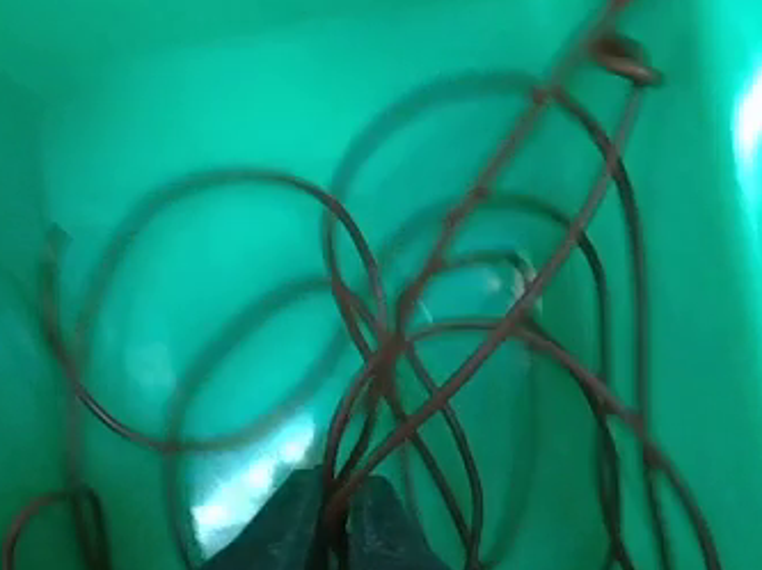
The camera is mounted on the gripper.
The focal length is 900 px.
Input: Is the green bin near (10,58) within 2 inches of the gripper's line of approach?
1: Yes
2: No
Output: 2
Input: Along the gripper's pointing direction, would the green bin near (10,58) lie beyond a 4 inches advance?
1: No
2: Yes
Output: 1
